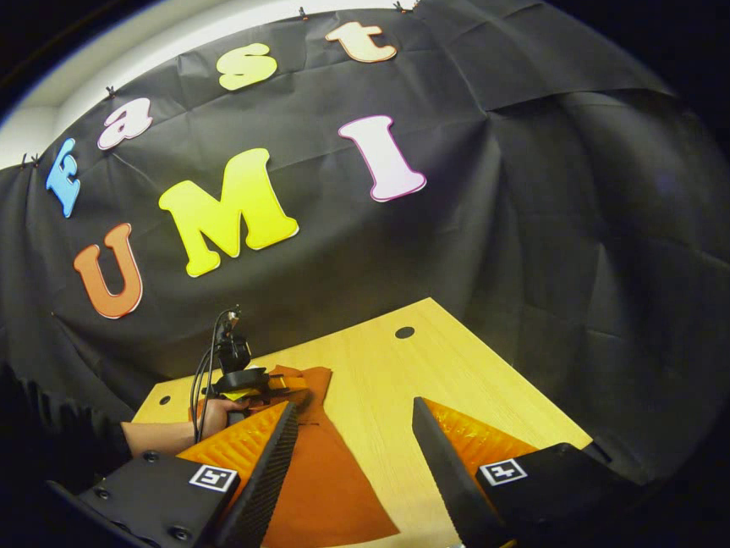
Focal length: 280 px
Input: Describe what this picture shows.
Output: A fisheye view past two gripper jaws shows a hand holding a black device over a piece of fabric on a table, with colourful letters on a dark backdrop behind.
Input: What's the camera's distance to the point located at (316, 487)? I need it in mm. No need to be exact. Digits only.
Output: 285
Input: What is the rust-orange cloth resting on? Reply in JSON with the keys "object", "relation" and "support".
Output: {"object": "rust-orange cloth", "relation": "on", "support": "wooden table"}
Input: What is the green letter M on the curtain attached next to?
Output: The M is yellow, not green; it's between the U and the I.
